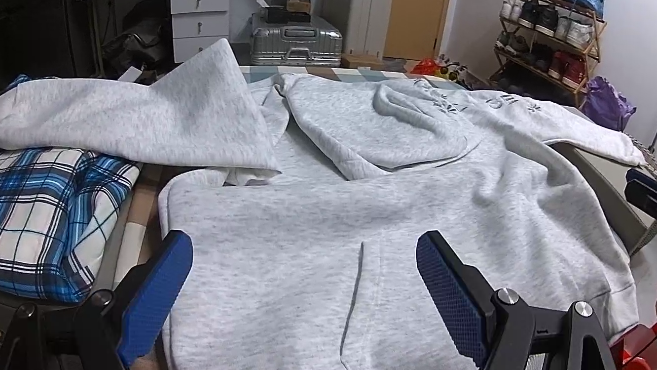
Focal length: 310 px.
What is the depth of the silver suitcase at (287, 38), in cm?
150.6
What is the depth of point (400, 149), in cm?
33.4
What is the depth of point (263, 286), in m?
0.182
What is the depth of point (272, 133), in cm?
35.5
